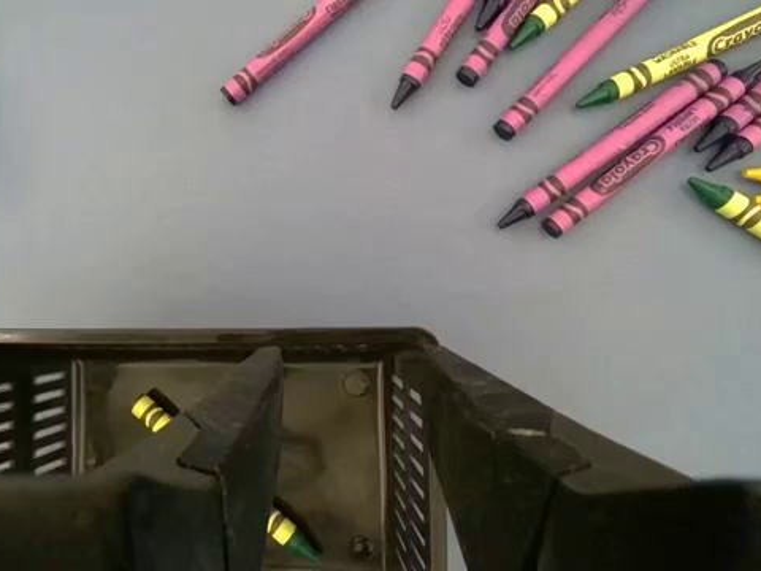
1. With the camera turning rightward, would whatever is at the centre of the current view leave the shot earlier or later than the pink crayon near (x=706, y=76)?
Earlier.
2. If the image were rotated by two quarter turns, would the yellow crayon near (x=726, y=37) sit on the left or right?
Left.
